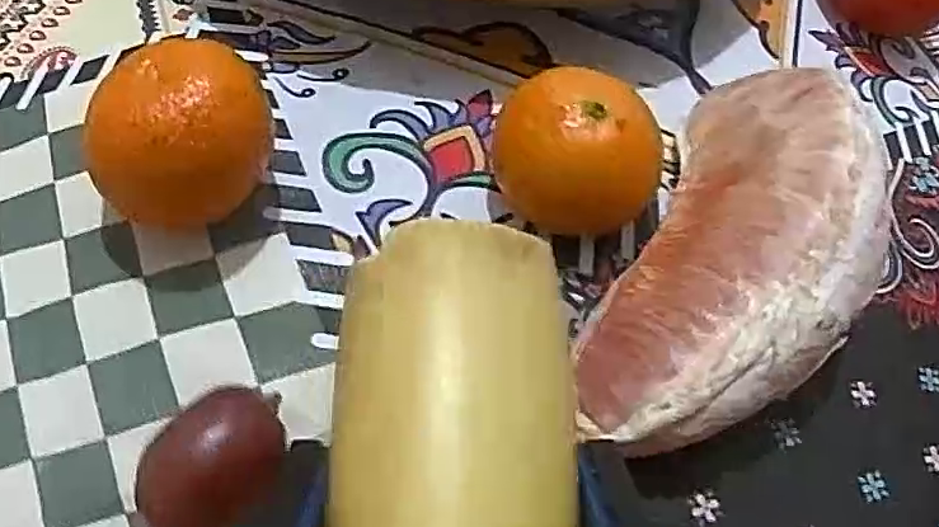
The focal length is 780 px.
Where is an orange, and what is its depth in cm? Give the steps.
Location: (572, 137)
Edge pixels: (491, 150), (661, 150)
Size in pixels = 661 − 491 = 170 px
Actual size ≈ 3.2 cm
Depth = focal length × actual size / size in pixels = 780 × 3.2 / 170 = 14.7 cm
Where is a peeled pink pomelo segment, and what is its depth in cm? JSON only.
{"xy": [763, 264], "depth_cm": 12.7}
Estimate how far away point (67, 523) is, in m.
0.12
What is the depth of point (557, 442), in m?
0.10
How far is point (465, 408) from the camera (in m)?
0.10
